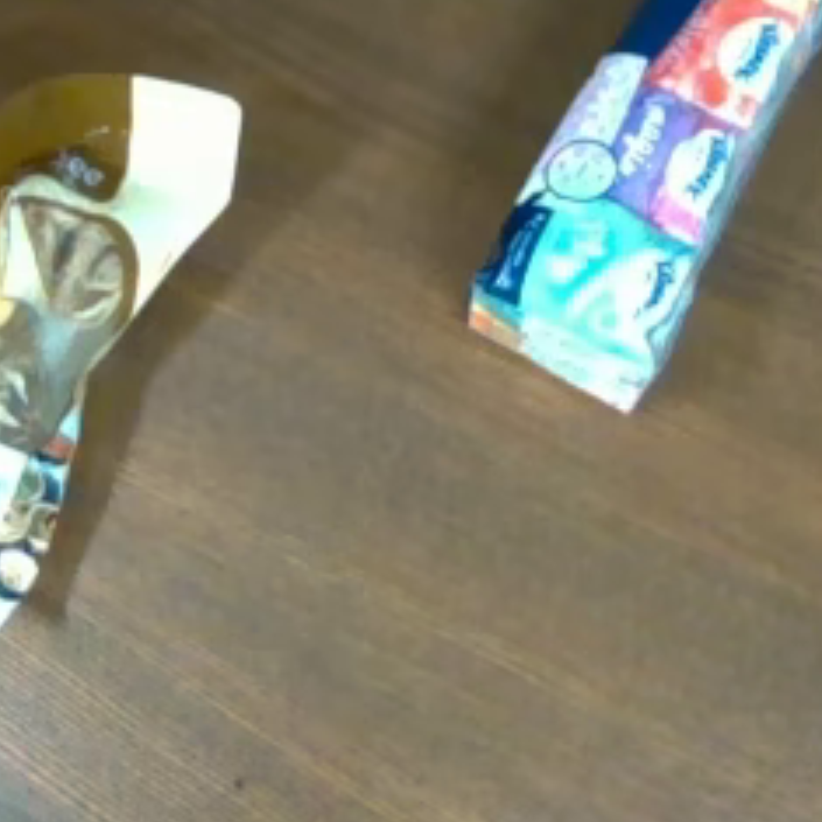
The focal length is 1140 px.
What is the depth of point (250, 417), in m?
0.449
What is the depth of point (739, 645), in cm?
40.9
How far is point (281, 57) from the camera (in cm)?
51.1
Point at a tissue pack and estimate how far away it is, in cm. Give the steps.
Position in the image: (697, 99)
Edges: (612, 51), (769, 129)
Apparent size = sqrt((769 - 612)**2 + (129 - 51)**2) = 175 px
True size ~ 6.6 cm
Depth = focal length * true size / apparent size = 1140 * 6.6 / 175 = 43.0 cm
